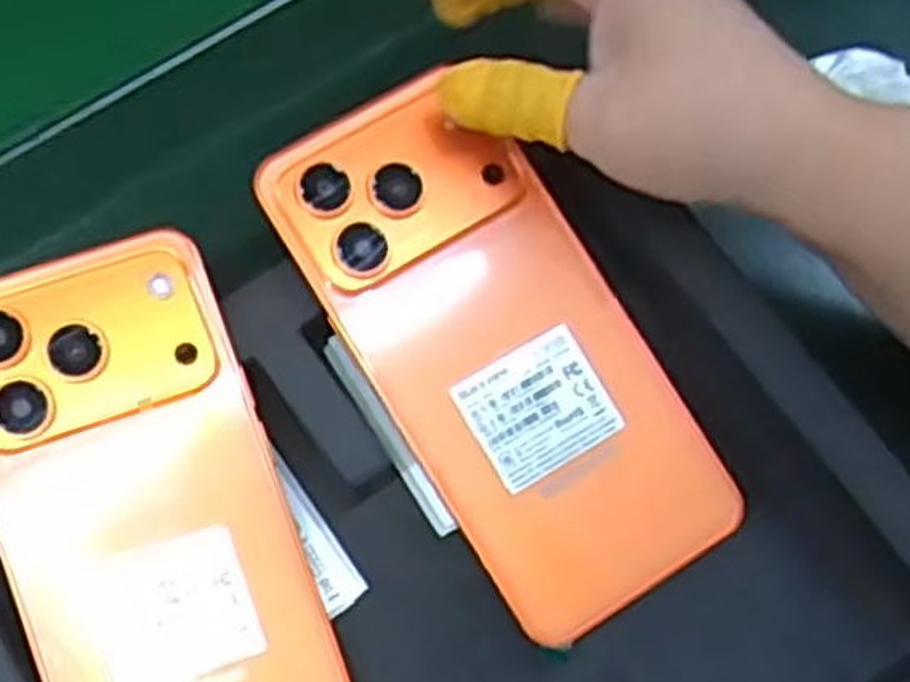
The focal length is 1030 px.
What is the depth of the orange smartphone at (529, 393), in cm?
29.8
